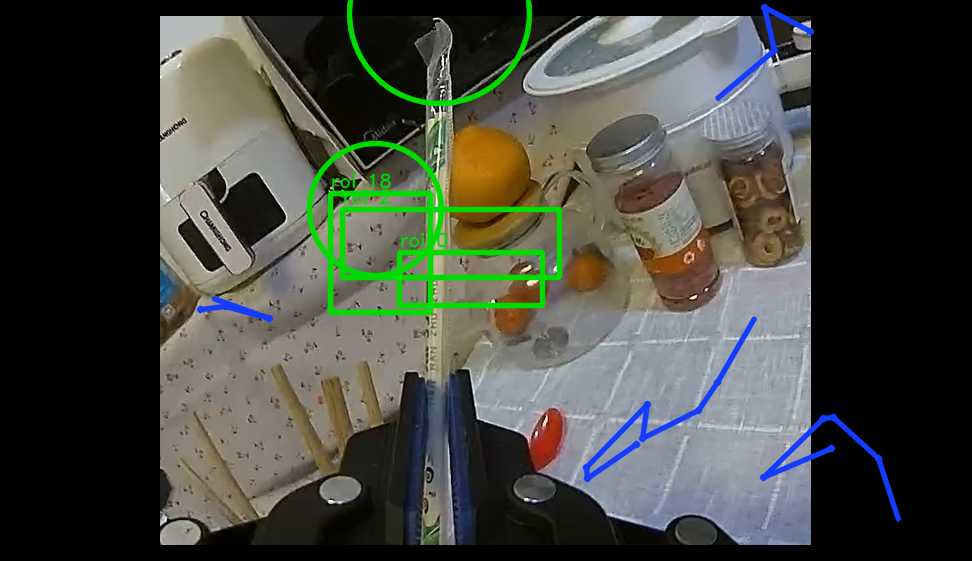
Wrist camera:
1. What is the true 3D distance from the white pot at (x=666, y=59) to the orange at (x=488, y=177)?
roughly 6.3 inches
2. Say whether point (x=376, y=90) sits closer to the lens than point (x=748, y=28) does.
no
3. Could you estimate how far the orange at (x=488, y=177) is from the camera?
roughly 14.5 inches
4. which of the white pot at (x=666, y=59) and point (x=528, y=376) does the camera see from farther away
point (x=528, y=376)
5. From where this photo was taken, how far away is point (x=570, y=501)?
roughly 3.1 inches
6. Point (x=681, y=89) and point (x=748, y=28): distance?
roughly 3.8 inches
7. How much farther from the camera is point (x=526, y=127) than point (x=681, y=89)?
roughly 11.5 inches
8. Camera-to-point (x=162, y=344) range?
roughly 23.3 inches
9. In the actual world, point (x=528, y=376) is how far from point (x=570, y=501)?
roughly 14.1 inches
